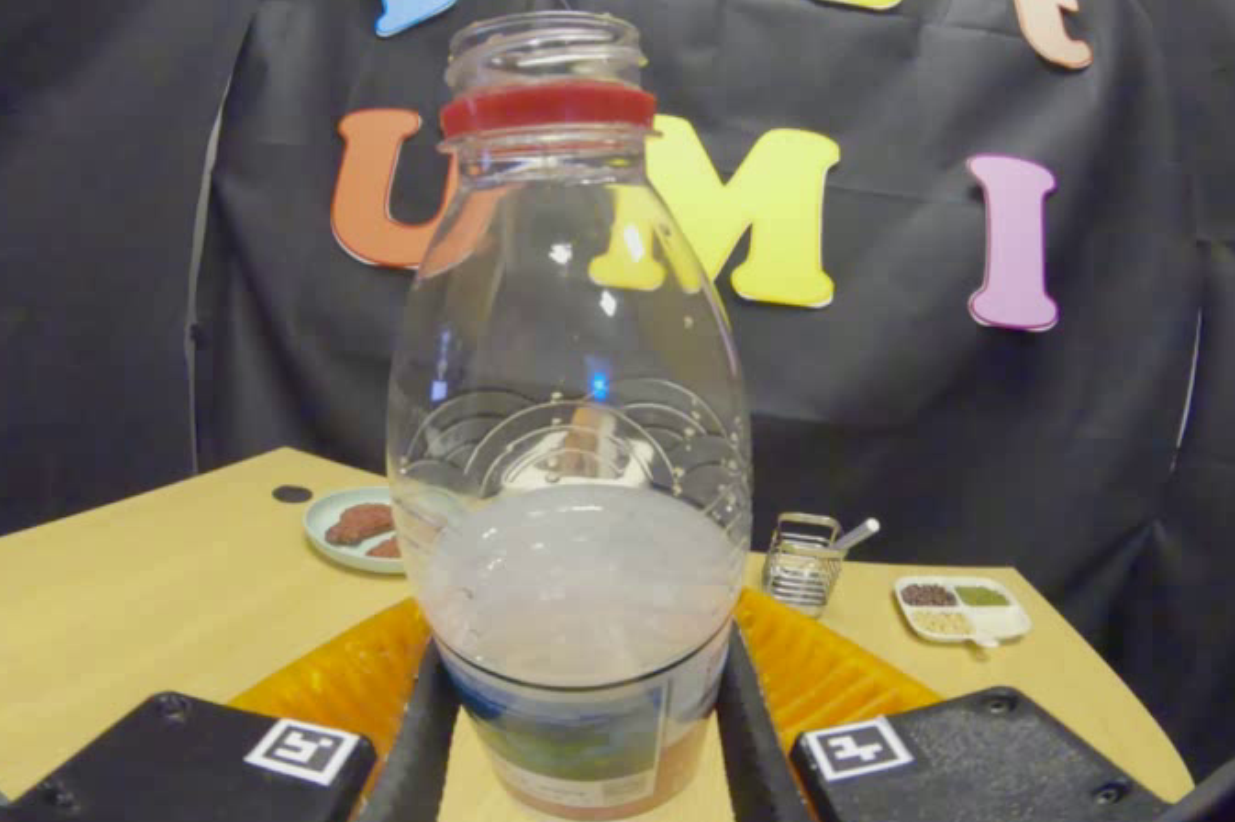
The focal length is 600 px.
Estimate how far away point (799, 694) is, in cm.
9.1
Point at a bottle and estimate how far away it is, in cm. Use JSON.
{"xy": [569, 433], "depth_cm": 8.4}
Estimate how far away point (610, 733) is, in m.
0.09
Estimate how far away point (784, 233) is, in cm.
77.9
